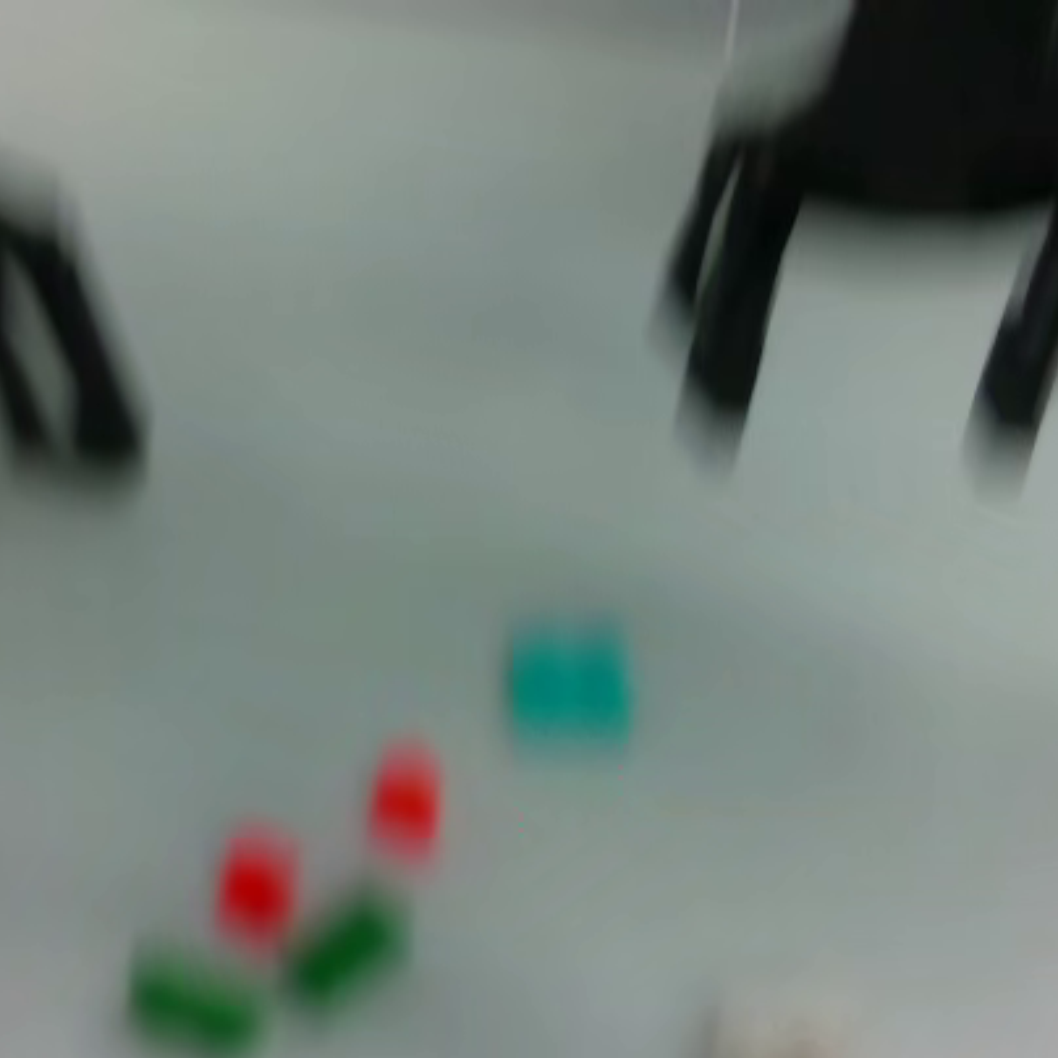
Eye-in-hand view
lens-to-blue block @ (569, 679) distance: 46.5 centimeters
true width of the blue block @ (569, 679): 3.5 centimeters
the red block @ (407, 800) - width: 1.9 centimeters
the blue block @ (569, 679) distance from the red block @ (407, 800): 6.8 centimeters
